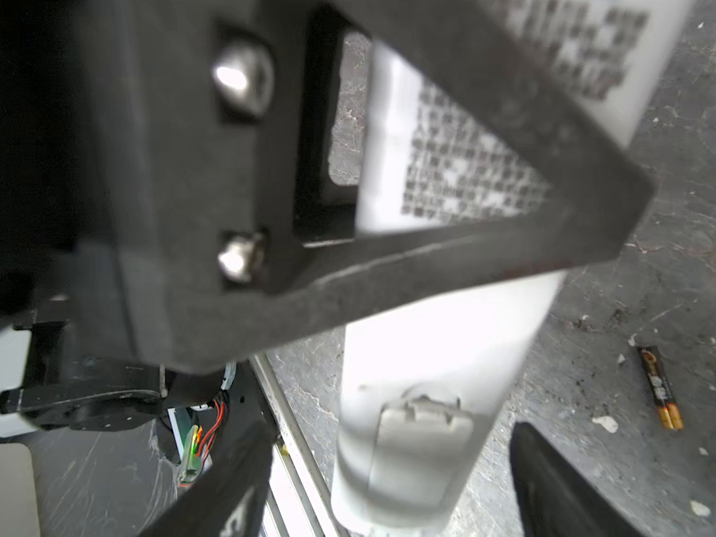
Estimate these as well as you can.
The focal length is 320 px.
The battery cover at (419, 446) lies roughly 0.010 m from the fingertips.
